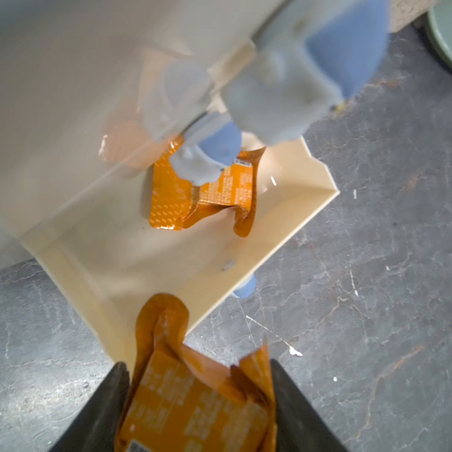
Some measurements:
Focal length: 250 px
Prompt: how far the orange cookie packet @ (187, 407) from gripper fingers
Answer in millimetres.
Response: 22

